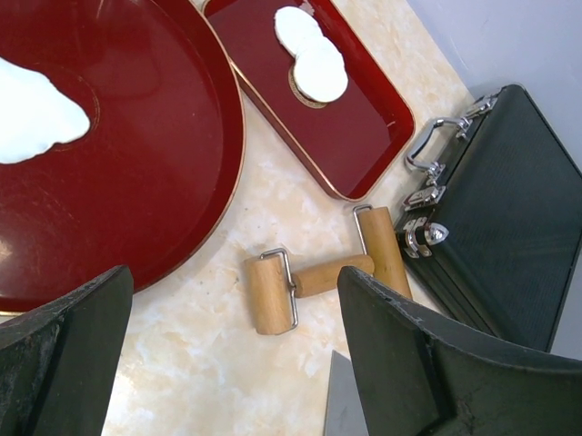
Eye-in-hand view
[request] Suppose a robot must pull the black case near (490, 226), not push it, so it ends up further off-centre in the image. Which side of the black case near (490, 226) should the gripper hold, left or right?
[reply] Right.
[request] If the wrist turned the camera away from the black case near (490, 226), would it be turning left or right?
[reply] Left.
